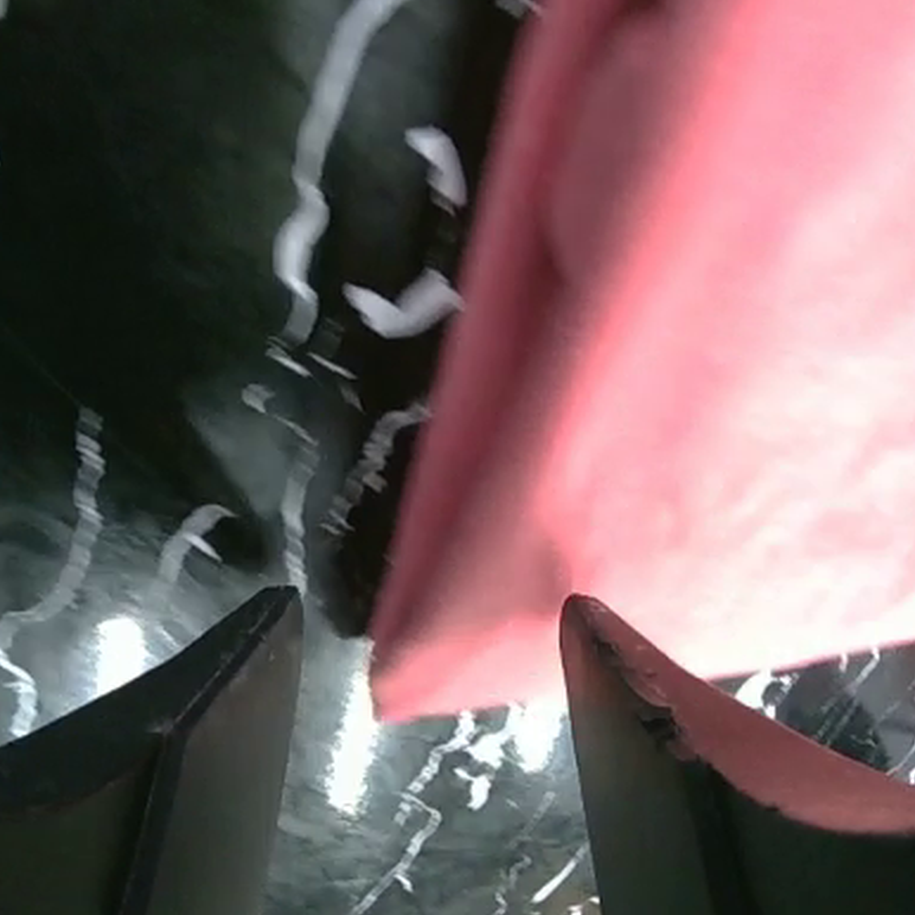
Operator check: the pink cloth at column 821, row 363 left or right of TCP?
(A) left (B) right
B

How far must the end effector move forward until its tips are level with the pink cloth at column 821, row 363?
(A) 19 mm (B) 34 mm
A

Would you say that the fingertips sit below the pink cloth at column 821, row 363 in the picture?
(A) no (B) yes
B

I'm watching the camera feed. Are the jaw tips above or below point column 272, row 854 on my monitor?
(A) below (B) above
B

